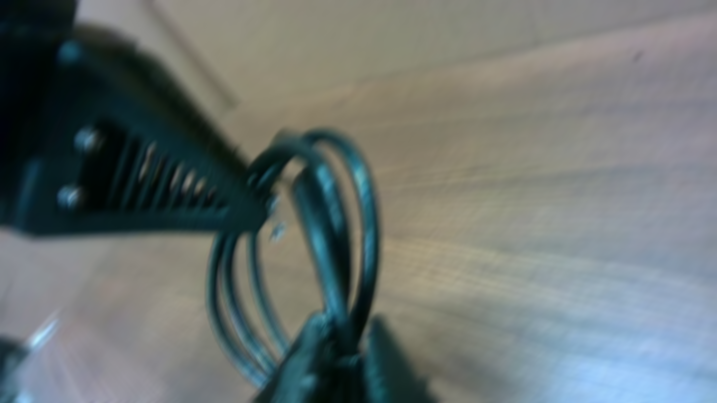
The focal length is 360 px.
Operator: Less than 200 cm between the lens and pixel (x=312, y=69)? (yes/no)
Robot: Yes.
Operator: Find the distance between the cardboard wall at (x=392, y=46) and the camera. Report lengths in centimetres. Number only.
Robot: 68.8
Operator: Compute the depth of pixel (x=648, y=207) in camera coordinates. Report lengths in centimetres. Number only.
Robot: 34.3
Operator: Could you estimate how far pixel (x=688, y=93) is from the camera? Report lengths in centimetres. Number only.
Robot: 39.5
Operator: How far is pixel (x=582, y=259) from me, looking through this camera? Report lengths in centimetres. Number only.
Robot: 34.4
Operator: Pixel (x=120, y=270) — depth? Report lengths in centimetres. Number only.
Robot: 80.8
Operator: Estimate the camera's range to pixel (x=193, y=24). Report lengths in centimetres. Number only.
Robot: 87.8
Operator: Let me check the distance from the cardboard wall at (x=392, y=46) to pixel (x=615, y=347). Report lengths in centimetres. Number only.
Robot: 58.7
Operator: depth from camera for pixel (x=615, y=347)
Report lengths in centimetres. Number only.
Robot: 29.1
